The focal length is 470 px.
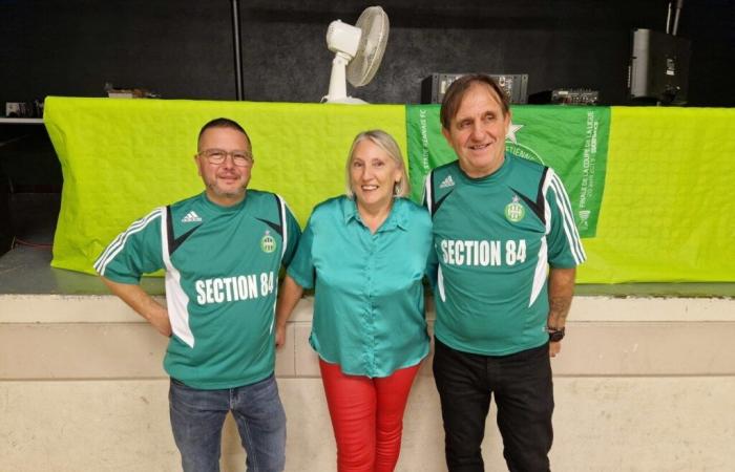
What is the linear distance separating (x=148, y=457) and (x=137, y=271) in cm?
93

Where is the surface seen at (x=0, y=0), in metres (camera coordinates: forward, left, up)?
(4.50, 3.50, 2.25)

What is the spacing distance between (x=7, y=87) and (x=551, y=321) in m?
5.46

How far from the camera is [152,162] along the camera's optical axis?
172 cm

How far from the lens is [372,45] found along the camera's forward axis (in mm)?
1866

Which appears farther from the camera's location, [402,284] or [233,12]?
[233,12]

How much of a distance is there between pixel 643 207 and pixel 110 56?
16.0 feet

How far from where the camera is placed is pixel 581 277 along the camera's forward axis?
1.84m

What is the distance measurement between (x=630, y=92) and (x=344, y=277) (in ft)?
6.79

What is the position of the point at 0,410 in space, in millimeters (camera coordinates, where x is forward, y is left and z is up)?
(1731, 1345, -641)

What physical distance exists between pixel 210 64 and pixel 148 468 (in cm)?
400

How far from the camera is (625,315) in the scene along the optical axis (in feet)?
5.73

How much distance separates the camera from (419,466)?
74.0 inches

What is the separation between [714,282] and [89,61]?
532 centimetres

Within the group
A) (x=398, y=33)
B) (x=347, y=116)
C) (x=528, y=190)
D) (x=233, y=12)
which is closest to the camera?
(x=528, y=190)

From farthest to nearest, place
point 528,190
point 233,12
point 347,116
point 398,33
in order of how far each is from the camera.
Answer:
point 398,33 → point 233,12 → point 347,116 → point 528,190

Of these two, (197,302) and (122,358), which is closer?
(197,302)

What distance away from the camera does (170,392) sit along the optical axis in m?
1.38

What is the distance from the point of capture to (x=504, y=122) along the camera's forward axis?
121 centimetres

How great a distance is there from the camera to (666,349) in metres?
1.78

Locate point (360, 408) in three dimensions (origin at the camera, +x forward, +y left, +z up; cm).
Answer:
(135, 2, -50)

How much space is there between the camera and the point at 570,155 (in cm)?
176

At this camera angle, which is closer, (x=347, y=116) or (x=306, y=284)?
(x=306, y=284)
